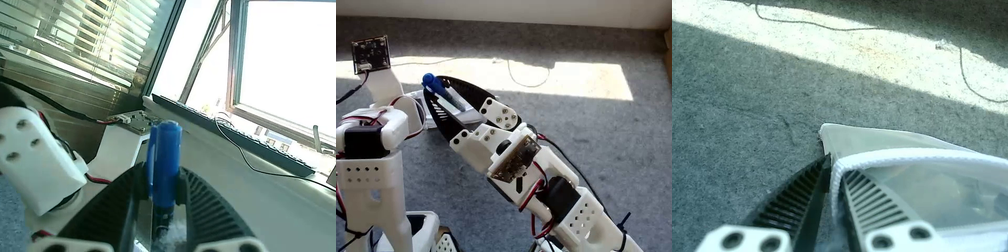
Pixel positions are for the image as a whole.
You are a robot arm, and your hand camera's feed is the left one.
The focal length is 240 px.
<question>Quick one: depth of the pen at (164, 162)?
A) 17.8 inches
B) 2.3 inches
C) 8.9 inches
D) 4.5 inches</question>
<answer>D)</answer>
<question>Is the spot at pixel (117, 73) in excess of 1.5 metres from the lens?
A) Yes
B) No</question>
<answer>B)</answer>
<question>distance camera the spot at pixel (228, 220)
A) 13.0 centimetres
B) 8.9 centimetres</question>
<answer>B)</answer>
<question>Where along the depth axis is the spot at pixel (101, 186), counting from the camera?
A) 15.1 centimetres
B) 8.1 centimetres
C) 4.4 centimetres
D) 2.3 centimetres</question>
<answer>A)</answer>
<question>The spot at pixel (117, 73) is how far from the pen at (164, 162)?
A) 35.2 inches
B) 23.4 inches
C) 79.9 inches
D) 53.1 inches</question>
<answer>B)</answer>
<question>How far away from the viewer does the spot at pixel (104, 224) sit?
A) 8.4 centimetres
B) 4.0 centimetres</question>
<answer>A)</answer>
